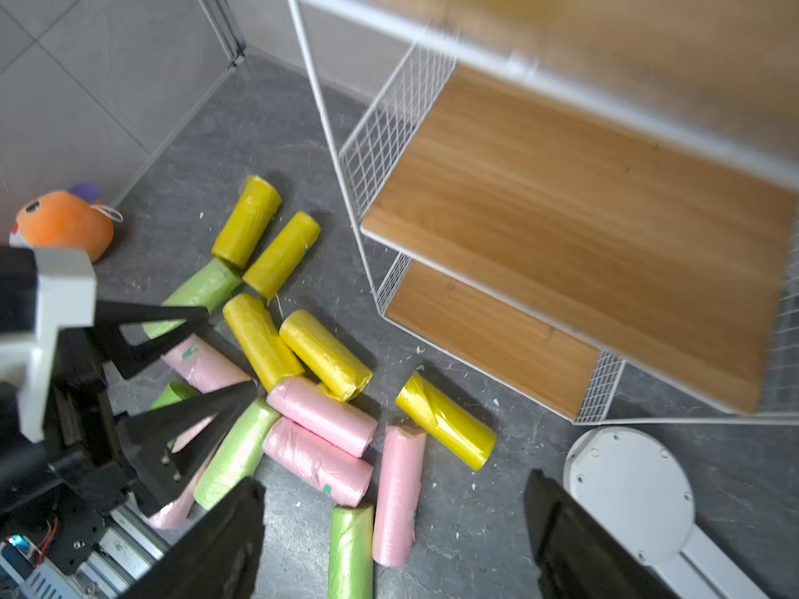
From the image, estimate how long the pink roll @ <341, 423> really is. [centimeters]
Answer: 13.8 centimeters
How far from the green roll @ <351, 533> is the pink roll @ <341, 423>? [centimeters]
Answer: 11.5 centimeters
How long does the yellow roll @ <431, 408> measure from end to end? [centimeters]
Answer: 12.8 centimeters
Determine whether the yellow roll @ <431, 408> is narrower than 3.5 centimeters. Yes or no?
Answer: no
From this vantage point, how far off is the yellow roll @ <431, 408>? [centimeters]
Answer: 41.6 centimeters
